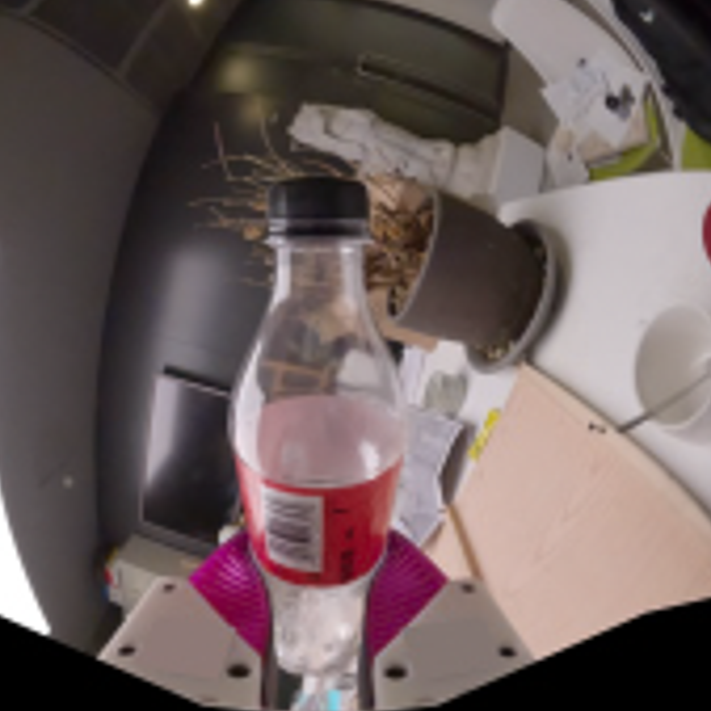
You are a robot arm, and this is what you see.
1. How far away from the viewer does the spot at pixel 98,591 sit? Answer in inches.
108.9
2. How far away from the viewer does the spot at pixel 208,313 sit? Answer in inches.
101.3
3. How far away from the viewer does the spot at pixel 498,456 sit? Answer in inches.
19.8
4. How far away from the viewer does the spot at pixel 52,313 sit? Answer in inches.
71.2
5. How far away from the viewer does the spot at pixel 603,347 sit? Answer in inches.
13.9
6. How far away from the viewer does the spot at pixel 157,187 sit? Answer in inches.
93.8
